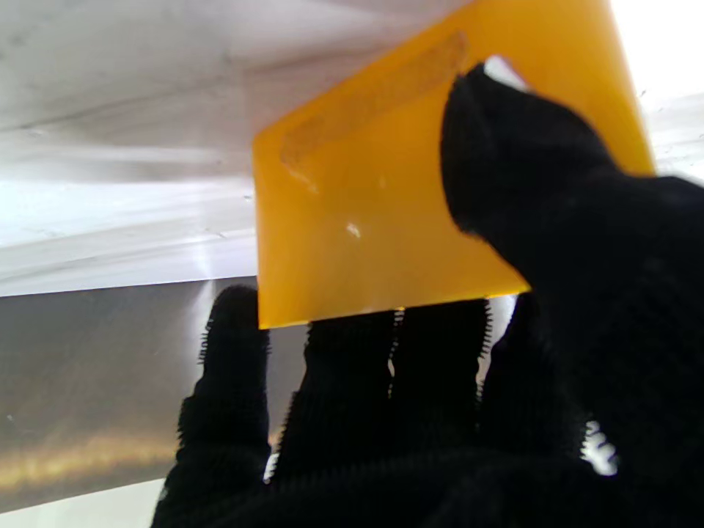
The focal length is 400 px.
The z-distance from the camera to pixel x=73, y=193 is 159 mm.
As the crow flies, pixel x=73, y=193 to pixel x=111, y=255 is 122 mm.
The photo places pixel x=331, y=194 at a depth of 109 mm.
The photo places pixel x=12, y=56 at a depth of 86 mm.
